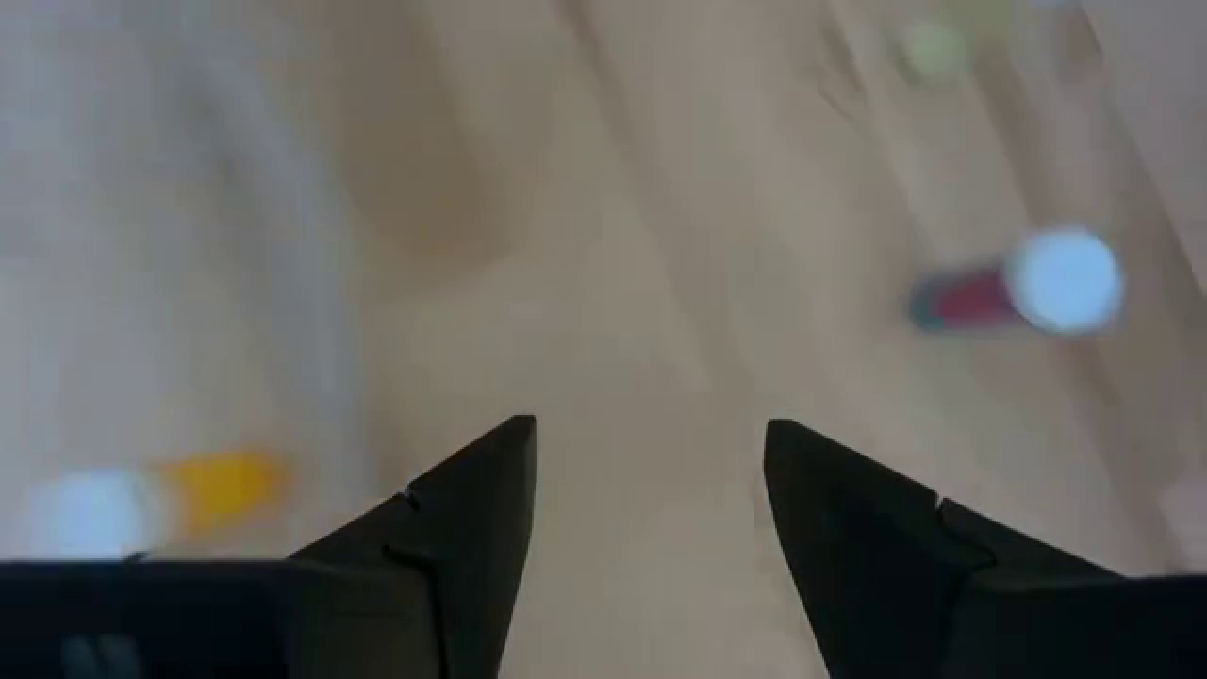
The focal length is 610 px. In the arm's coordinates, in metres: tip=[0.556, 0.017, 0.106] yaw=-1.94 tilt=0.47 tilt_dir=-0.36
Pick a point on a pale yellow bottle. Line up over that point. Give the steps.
Pale yellow bottle: at (115, 512)
Going straight down, the gripper lands at: (641, 438)
Offset right in the picture ≈ -0.122 m
Offset up in the picture ≈ -0.015 m
Picture right, in the arm's axes = (cos(yaw), sin(yaw)) = (cos(-1.94), sin(-1.94)) = (-0.361, -0.933)
Picture up, in the arm's axes = (-sin(yaw), cos(yaw)) = (0.933, -0.361)
Move = offset right × picture right + offset up × picture up = -0.122 × (-0.361, -0.933) + (-0.015) × (0.933, -0.361) = (0.030, 0.119) m
Goal = tip + move = (0.556, 0.017) + (0.030, 0.119) = (0.586, 0.136) m
Distance to move = √(0.030² + 0.119²) = 0.123 m
Already lined up (within 0.02 m)? 0.123 ≥ 0.02, so no
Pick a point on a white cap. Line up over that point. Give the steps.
White cap: at (1062, 270)
Going straight down, the gripper lands at: (641, 438)
Offset right in the picture ≈ 0.107 m
Offset up in the picture ≈ 0.044 m
Picture right, in the arm's axes = (cos(yaw), sin(yaw)) = (cos(-1.94), sin(-1.94)) = (-0.361, -0.933)
Picture up, in the arm's axes = (-sin(yaw), cos(yaw)) = (0.933, -0.361)
Move = offset right × picture right + offset up × picture up = 0.107 × (-0.361, -0.933) + 0.044 × (0.933, -0.361) = (0.002, -0.116) m
Goal = tip + move = (0.556, 0.017) + (0.002, -0.116) = (0.558, -0.099) m
Distance to move = √(0.002² + (-0.116)²) = 0.116 m
Already lined up (within 0.02 m)? 0.116 ≥ 0.02, so no
